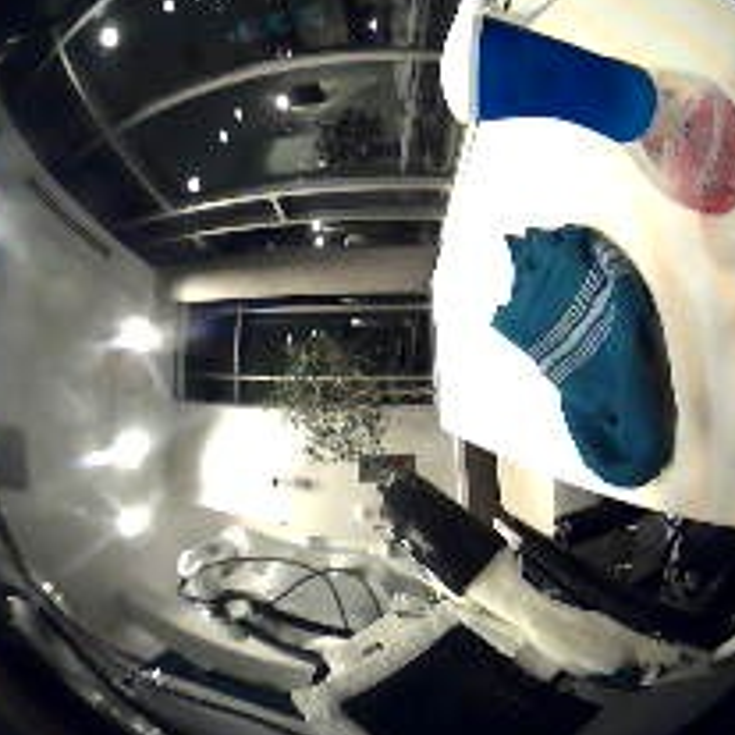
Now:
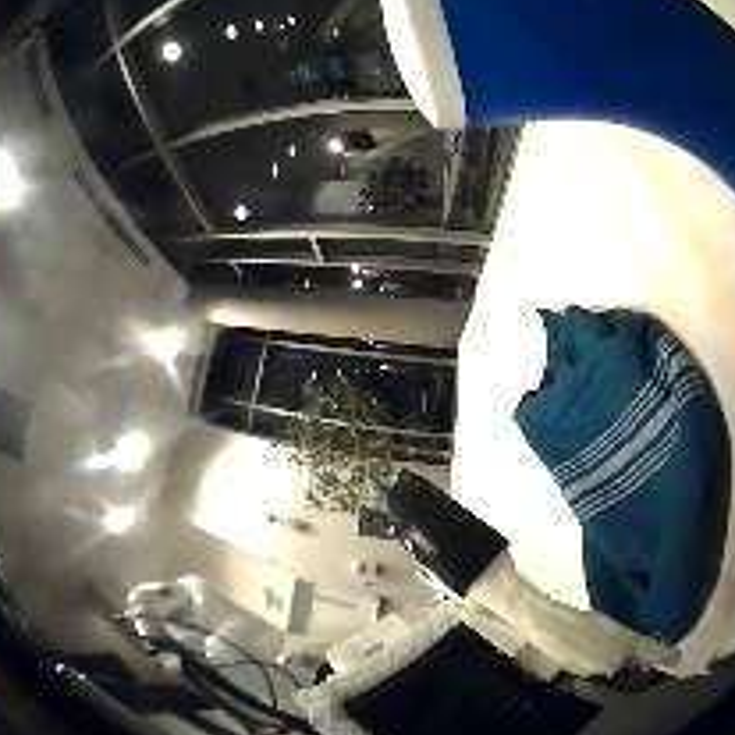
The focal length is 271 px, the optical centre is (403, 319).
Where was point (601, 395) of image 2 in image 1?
[557, 288]
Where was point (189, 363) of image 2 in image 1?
[167, 347]
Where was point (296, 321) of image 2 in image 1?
[266, 286]
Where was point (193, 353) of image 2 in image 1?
[168, 336]
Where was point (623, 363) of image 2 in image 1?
[571, 263]
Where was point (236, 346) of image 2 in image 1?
[209, 321]
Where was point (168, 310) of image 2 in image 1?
[137, 298]
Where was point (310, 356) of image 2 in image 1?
[285, 320]
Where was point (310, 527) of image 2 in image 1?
[313, 482]
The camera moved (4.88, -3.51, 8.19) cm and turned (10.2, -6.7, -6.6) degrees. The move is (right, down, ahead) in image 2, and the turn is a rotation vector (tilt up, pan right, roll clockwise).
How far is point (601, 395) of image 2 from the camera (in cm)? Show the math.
In image 1: (557, 288)
Lens distortion: too large to triangulate
Depth by eye ≈ 23.4 cm
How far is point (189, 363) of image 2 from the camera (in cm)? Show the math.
In image 1: (167, 347)
Lens distortion: too large to triangulate
Depth by eye ≈ 310.8 cm
